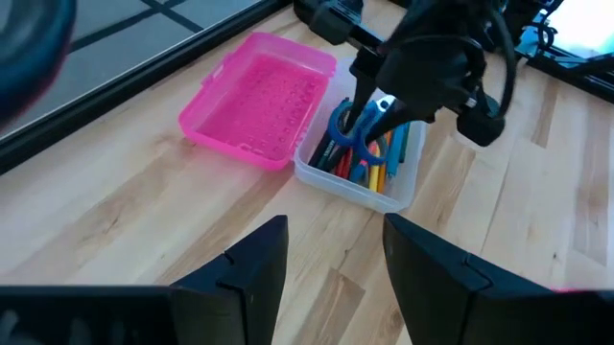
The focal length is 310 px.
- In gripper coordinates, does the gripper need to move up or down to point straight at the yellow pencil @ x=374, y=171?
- Down
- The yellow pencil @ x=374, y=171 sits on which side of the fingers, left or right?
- Right
